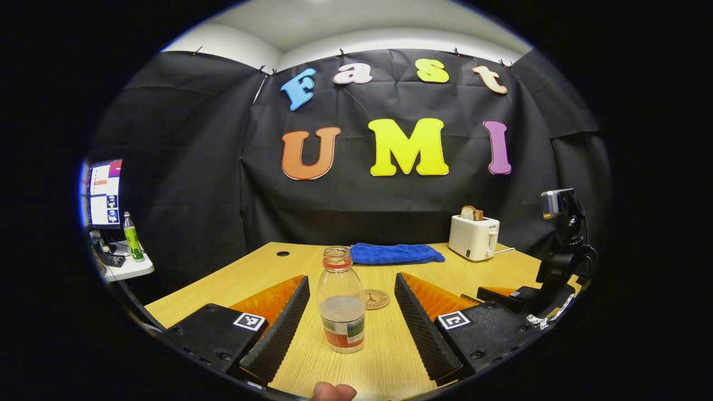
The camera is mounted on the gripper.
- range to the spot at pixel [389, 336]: 21.9cm
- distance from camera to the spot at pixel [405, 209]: 71.0cm
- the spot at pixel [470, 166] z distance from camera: 66.7cm
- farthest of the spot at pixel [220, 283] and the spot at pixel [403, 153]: the spot at pixel [403, 153]
